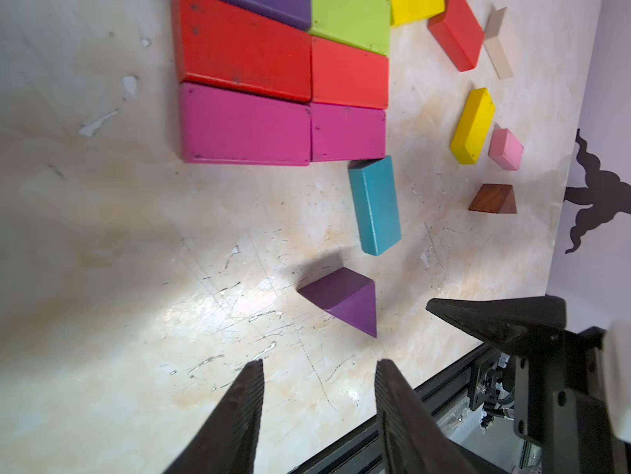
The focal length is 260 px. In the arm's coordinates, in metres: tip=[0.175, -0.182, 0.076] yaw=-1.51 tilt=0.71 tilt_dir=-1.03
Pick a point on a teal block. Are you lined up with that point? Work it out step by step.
Teal block: pixel (372, 180)
Where the gripper would land, going straight down: (242, 307)
Gap right in the image ~ 0.085 m
Gap up in the image ~ 0.066 m
Image right, in the arm's axes = (cos(yaw), sin(yaw)) = (cos(-1.51), sin(-1.51)) = (0.061, -0.998)
Image up, in the arm's axes = (-sin(yaw), cos(yaw)) = (0.998, 0.061)
Move = gap right * image right + gap up * image up = 0.085 * (0.061, -0.998) + 0.066 * (0.998, 0.061) = (0.071, -0.081) m
Goal = tip + move = (0.175, -0.182) + (0.071, -0.081) = (0.246, -0.263) m
Length of the move = sqrt(0.071**2 + (-0.081)**2) = 0.108 m
Lined up (within 0.02 m)? 0.108 >= 0.02, so no
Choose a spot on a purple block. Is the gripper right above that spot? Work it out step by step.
Purple block: pixel (236, 127)
Where the gripper would land, going straight down: (242, 307)
Gap right in the image ~ -0.007 m
Gap up in the image ~ 0.088 m
Image right, in the arm's axes = (cos(yaw), sin(yaw)) = (cos(-1.51), sin(-1.51)) = (0.061, -0.998)
Image up, in the arm's axes = (-sin(yaw), cos(yaw)) = (0.998, 0.061)
Move = gap right * image right + gap up * image up = -0.007 * (0.061, -0.998) + 0.088 * (0.998, 0.061) = (0.087, 0.012) m
Goal = tip + move = (0.175, -0.182) + (0.087, 0.012) = (0.262, -0.170) m
Length of the move = sqrt(0.087**2 + 0.012**2) = 0.088 m
Lined up (within 0.02 m)? 0.088 >= 0.02, so no
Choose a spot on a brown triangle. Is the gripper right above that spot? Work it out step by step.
Brown triangle: pixel (493, 200)
Where the gripper would land, going straight down: (242, 307)
Gap right in the image ~ 0.274 m
Gap up in the image ~ 0.046 m
Image right, in the arm's axes = (cos(yaw), sin(yaw)) = (cos(-1.51), sin(-1.51)) = (0.061, -0.998)
Image up, in the arm's axes = (-sin(yaw), cos(yaw)) = (0.998, 0.061)
Move = gap right * image right + gap up * image up = 0.274 * (0.061, -0.998) + 0.046 * (0.998, 0.061) = (0.063, -0.271) m
Goal = tip + move = (0.175, -0.182) + (0.063, -0.271) = (0.238, -0.453) m
Length of the move = sqrt(0.063**2 + (-0.271)**2) = 0.278 m
Lined up (within 0.02 m)? 0.278 >= 0.02, so no
